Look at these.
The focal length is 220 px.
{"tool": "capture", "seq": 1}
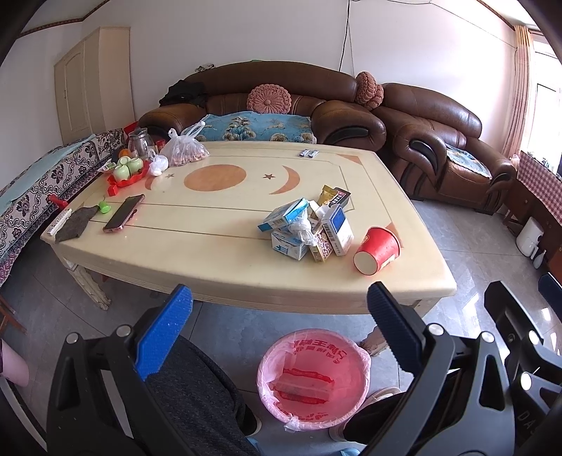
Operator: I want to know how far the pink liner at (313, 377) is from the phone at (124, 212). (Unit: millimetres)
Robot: about 775mm
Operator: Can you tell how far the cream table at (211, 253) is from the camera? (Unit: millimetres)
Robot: about 420mm
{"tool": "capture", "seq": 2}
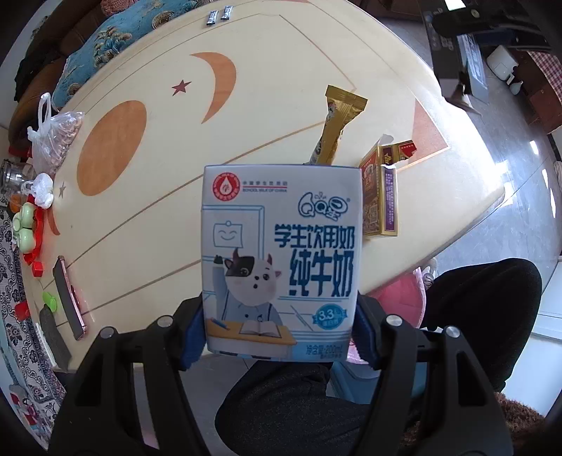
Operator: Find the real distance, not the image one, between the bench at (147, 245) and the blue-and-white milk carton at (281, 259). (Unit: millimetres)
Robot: about 255mm
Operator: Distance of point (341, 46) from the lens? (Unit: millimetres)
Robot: about 279mm
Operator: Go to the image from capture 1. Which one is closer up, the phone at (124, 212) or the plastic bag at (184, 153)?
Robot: the phone
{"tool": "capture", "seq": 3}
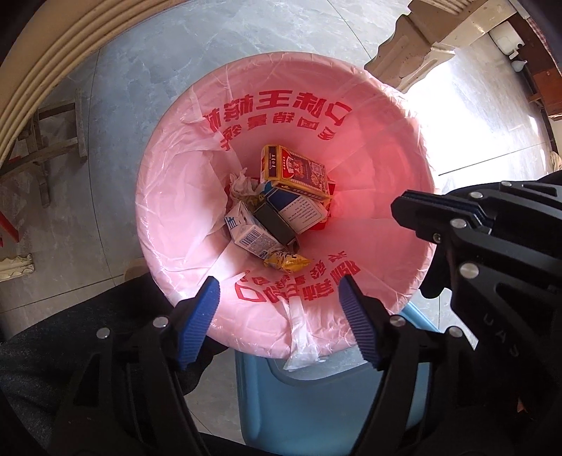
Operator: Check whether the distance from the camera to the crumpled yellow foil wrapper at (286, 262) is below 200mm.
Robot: nope
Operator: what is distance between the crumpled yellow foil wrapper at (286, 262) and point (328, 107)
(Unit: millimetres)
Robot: about 190mm
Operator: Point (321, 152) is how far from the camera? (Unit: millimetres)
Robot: about 289mm
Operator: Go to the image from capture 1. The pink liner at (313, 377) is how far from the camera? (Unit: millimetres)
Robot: about 580mm
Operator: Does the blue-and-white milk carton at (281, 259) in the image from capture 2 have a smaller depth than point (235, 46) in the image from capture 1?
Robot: yep
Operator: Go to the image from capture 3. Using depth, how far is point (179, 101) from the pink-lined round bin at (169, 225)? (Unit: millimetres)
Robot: about 103mm
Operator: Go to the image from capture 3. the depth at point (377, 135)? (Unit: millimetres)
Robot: about 194mm
